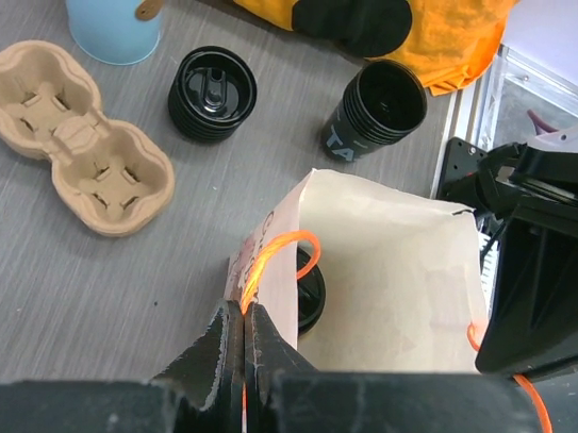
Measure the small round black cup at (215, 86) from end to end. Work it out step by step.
True size ≈ 10.4 cm
Edges: (195, 140), (230, 51)
Size in the image = √((230 - 195)² + (140 - 51)²) = 96 px
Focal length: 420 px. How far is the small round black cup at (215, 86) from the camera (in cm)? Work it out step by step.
Distance = focal length · true size / size in the image = 420 · 10.4 / 96 = 45.5 cm
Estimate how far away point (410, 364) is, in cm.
30.7
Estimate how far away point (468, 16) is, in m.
0.493
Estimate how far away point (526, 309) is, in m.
0.184
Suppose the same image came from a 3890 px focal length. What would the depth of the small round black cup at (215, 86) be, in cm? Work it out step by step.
Distance = focal length · true size / size in the image = 3890 · 10.4 / 96 = 421.4 cm
